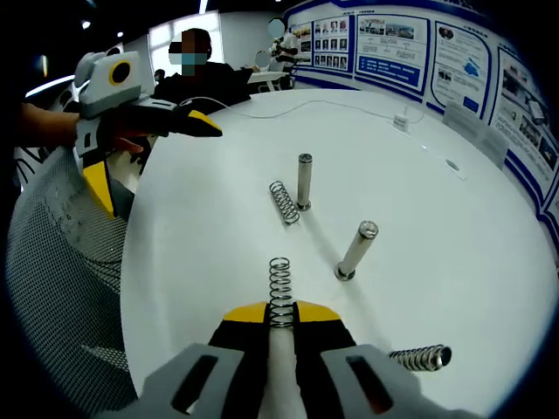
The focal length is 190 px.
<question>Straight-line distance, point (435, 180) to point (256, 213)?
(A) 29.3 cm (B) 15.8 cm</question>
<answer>A</answer>
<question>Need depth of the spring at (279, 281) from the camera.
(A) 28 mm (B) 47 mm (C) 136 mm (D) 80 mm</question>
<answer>C</answer>
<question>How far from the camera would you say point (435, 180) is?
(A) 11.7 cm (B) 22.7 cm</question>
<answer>B</answer>
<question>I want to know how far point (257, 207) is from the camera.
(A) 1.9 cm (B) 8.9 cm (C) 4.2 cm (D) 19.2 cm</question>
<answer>D</answer>
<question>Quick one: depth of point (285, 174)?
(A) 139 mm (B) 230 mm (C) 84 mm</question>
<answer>B</answer>
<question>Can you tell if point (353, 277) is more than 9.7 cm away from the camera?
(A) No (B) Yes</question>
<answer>B</answer>
